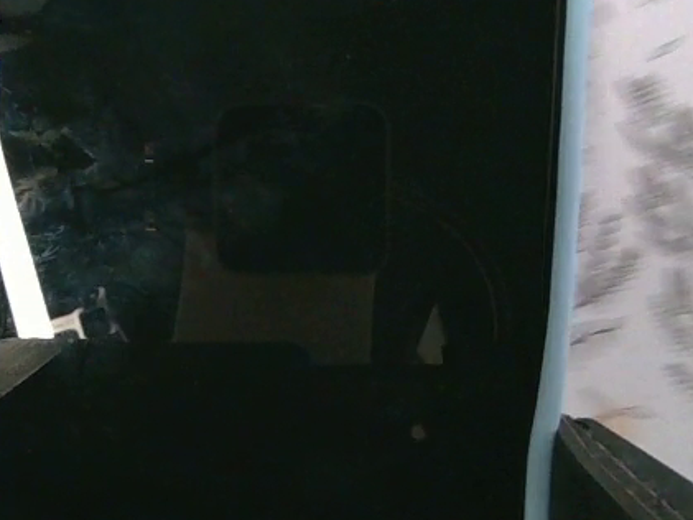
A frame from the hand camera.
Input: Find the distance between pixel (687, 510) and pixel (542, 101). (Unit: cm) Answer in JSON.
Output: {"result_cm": 4.6}
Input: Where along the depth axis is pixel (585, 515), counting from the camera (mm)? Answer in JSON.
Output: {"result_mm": 87}
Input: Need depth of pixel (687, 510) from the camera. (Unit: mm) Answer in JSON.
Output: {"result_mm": 75}
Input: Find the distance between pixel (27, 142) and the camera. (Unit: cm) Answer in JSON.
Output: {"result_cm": 8.1}
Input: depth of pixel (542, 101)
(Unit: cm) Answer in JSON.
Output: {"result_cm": 8.8}
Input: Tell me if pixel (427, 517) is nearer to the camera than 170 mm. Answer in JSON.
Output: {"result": true}
